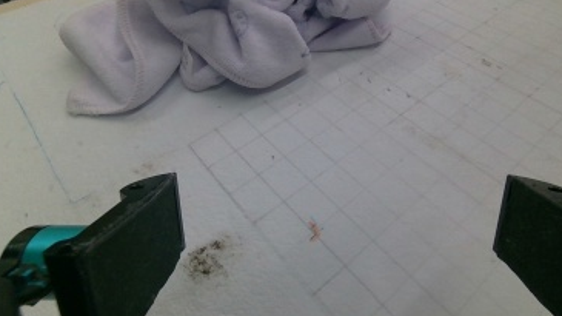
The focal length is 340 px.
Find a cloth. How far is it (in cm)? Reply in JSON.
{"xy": [236, 33], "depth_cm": 21.8}
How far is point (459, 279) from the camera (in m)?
0.155
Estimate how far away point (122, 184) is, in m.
0.191
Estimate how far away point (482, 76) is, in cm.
24.1
